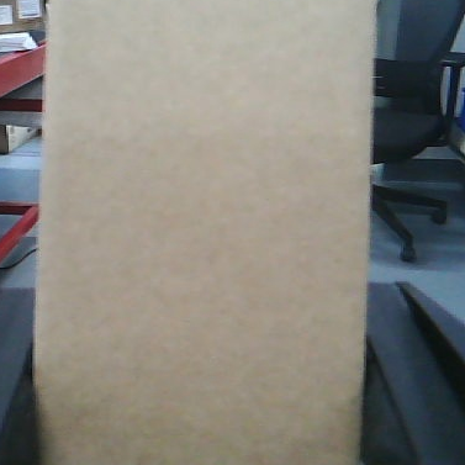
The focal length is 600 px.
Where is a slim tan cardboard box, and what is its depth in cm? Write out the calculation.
Position in the image: (210, 193)
Edge pixels: (42, 173), (369, 184)
Size in the image = sqrt((369 - 42)**2 + (184 - 173)**2) = 327 px
Actual size ~ 4.5 cm
Depth = focal length * actual size / size in the image = 600 * 4.5 / 327 = 8.3 cm
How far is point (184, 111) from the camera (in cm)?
8.2
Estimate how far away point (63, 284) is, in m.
0.083
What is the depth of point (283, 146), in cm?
8.2
